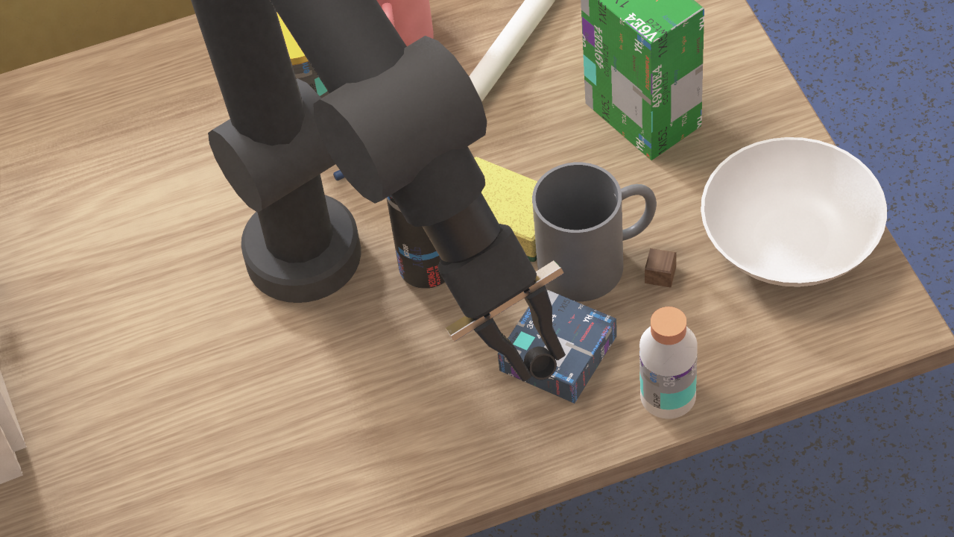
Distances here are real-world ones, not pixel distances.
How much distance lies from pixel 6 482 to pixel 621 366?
1.813 ft

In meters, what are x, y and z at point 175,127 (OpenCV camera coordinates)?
(-0.299, -0.139, 2.031)

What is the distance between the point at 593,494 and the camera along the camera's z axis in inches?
106.35

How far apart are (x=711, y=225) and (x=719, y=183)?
0.049 meters

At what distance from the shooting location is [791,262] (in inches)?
73.83

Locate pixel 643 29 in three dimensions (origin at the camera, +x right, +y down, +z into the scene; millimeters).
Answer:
(149, -214, 1839)

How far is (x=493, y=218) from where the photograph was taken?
146.1 centimetres

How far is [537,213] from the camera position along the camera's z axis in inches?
70.98

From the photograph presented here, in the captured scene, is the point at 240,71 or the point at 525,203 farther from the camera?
the point at 525,203

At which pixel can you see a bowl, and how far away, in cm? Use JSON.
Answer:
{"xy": [794, 211], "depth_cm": 190.9}

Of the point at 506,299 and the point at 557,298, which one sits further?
the point at 557,298

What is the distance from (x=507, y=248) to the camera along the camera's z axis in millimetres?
1470

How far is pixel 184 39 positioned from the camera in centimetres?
210.1

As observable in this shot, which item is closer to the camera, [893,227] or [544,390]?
[544,390]

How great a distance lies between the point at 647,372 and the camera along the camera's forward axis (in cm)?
174.7

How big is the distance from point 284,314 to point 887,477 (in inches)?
43.12

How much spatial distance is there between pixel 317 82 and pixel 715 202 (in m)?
0.396

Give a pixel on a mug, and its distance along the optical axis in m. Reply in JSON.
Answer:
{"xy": [582, 209], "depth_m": 1.884}

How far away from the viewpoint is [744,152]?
1902 millimetres
